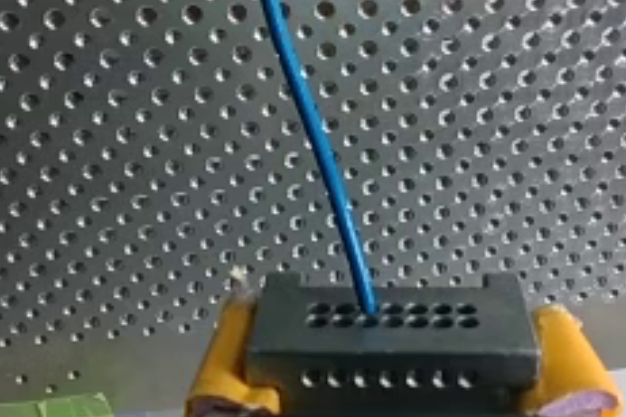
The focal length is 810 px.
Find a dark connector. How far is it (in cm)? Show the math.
Position in the image: (388, 334)
Edge pixels: (245, 343), (532, 343)
Span in pixels = 532 - 245 = 287 px
True span: about 4.1 cm
Depth = focal length * true span / span in pixels = 810 * 4.1 / 287 = 11.6 cm
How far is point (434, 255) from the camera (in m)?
0.470
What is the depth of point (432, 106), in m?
0.415
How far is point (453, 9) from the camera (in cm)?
38.9
